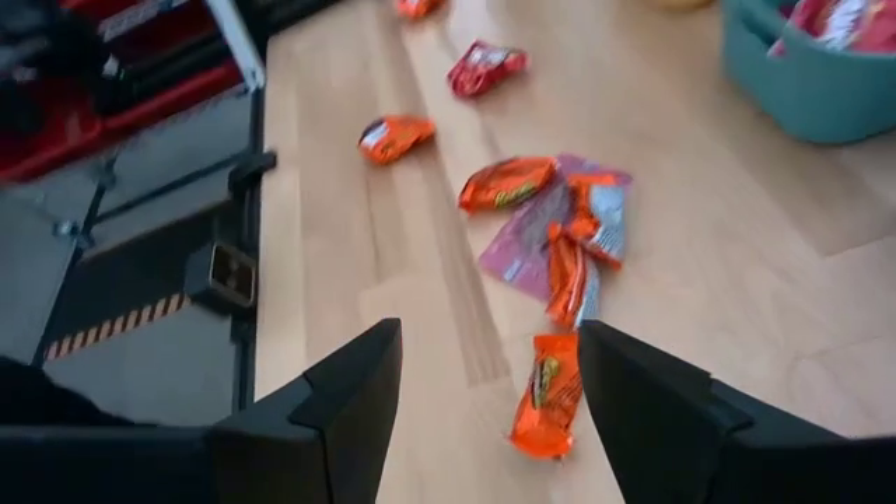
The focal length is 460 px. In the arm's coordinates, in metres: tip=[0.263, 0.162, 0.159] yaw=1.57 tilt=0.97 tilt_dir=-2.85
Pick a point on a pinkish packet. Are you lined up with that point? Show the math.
Pinkish packet: pixel (514, 256)
Where the gripper would land if lowered vertically: (591, 444)
Gap right in the image ≈ -0.033 m
Gap up in the image ≈ 0.123 m
Image right, in the arm's axes = (cos(yaw), sin(yaw)) = (cos(1.57), sin(1.57)) = (0.001, 1.000)
Image up, in the arm's axes = (-sin(yaw), cos(yaw)) = (-1.000, 0.001)
Move = gap right * image right + gap up * image up = -0.033 * (0.001, 1.000) + 0.123 * (-1.000, 0.001) = (-0.123, -0.033) m
Goal = tip + move = (0.263, 0.162) + (-0.123, -0.033) = (0.140, 0.129) m
Distance to move = sqrt((-0.123)^2 + (-0.033)^2) = 0.127 m
Lined up (within 0.02 m)? 0.127 >= 0.02, so no
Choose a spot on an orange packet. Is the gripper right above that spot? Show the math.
Orange packet: pixel (549, 405)
Where the gripper would land if lowered vertically: (591, 444)
Gap right in the image ≈ -0.016 m
Gap up in the image ≈ 0.016 m
Image right, in the arm's axes = (cos(yaw), sin(yaw)) = (cos(1.57), sin(1.57)) = (0.001, 1.000)
Image up, in the arm's axes = (-sin(yaw), cos(yaw)) = (-1.000, 0.001)
Move = gap right * image right + gap up * image up = -0.016 * (0.001, 1.000) + 0.016 * (-1.000, 0.001) = (-0.016, -0.016) m
Goal = tip + move = (0.263, 0.162) + (-0.016, -0.016) = (0.247, 0.146) m
Distance to move = sqrt((-0.016)^2 + (-0.016)^2) = 0.023 m
Lined up (within 0.02 m)? 0.023 >= 0.02, so no
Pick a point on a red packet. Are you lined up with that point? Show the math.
Red packet: pixel (490, 62)
Where the gripper would land if lowered vertically: (591, 444)
Gap right in the image ≈ -0.037 m
Gap up in the image ≈ 0.319 m
Image right, in the arm's axes = (cos(yaw), sin(yaw)) = (cos(1.57), sin(1.57)) = (0.001, 1.000)
Image up, in the arm's axes = (-sin(yaw), cos(yaw)) = (-1.000, 0.001)
Move = gap right * image right + gap up * image up = -0.037 * (0.001, 1.000) + 0.319 * (-1.000, 0.001) = (-0.319, -0.037) m
Goal = tip + move = (0.263, 0.162) + (-0.319, -0.037) = (-0.056, 0.125) m
Distance to move = sqrt((-0.319)^2 + (-0.037)^2) = 0.321 m
Lined up (within 0.02 m)? 0.321 >= 0.02, so no
